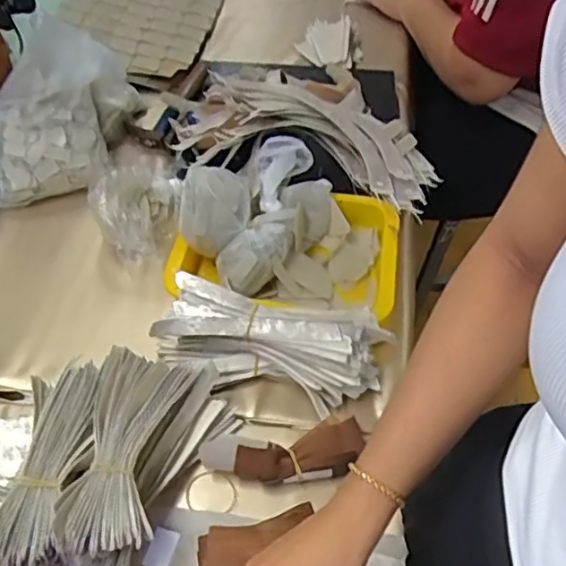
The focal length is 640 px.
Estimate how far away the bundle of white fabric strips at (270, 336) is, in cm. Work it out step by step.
Endpoints: (151, 327), (379, 380)
True size ≈ 24.6 cm
Size in pixels = sqrt((379 - 151)^2 + (380 - 327)^2) = 234 px
Depth = focal length * true size / size in pixels = 640 * 24.6 / 234 = 67.3 cm
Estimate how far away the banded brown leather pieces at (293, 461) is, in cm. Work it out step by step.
Endpoints: (202, 464), (364, 439)
True size ≈ 15.6 cm
Size in pixels = sqrt((364 - 202)^2 + (464 - 439)^2) = 164 px
Depth = focal length * true size / size in pixels = 640 * 15.6 / 164 = 60.9 cm
